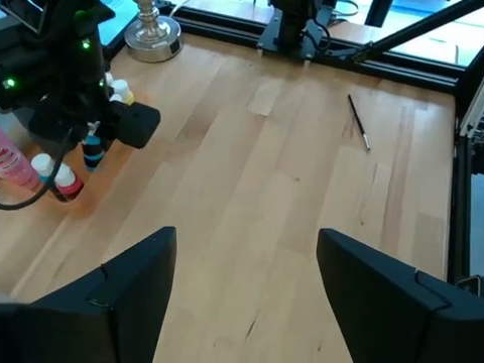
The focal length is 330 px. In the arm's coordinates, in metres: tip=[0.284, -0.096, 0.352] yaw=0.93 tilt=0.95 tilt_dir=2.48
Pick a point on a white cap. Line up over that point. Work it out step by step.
White cap: pixel (66, 177)
Where the gripper would land: (218, 362)
Error right in the image ≈ -0.213 m
Error up in the image ≈ 0.219 m
Image right, in the arm's axes = (cos(yaw), sin(yaw)) = (cos(0.93), sin(0.93)) = (0.598, 0.802)
Image up, in the arm's axes = (-sin(yaw), cos(yaw)) = (-0.802, 0.598)
Move = error right · image right + error up · image up = -0.213 · (0.598, 0.802) + 0.219 · (-0.802, 0.598) = (-0.303, -0.040) m
New position = tip + move = (0.284, -0.096) + (-0.303, -0.040) = (-0.019, -0.136) m
Length of the move = √((-0.303)² + (-0.040)²) = 0.306 m
Lined up already (within 0.02 m)? 0.306 ≥ 0.02, so no
